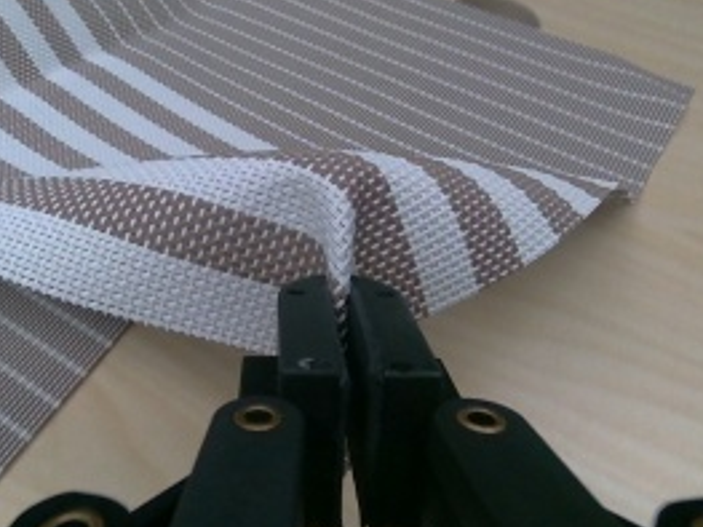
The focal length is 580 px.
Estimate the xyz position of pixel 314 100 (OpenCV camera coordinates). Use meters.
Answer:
(-0.018, -0.076, 0.272)

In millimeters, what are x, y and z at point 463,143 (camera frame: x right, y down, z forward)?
(48, -52, 263)

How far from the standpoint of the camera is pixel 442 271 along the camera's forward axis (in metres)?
0.15

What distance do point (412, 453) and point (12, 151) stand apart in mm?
236

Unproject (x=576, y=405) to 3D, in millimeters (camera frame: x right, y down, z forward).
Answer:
(71, 46, 196)

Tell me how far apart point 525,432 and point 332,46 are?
0.26 metres

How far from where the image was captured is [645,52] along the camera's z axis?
0.31m

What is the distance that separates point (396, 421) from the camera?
74 mm

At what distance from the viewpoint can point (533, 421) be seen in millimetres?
191

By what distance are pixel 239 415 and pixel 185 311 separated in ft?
0.23

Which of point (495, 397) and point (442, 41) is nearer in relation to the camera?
point (495, 397)

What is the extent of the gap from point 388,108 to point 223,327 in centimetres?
17.0

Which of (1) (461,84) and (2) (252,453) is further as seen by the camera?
(1) (461,84)

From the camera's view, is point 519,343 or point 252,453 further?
point 519,343

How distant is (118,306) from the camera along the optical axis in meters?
0.13

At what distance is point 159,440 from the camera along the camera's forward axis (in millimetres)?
174

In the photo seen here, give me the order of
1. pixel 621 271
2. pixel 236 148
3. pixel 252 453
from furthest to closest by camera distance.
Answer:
pixel 236 148 > pixel 621 271 > pixel 252 453

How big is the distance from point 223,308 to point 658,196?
19.8 centimetres

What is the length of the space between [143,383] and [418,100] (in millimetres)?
178

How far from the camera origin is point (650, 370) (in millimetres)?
205

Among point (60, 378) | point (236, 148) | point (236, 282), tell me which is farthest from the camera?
point (236, 148)

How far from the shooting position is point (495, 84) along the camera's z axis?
11.34 inches

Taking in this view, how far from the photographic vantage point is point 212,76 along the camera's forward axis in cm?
27.8
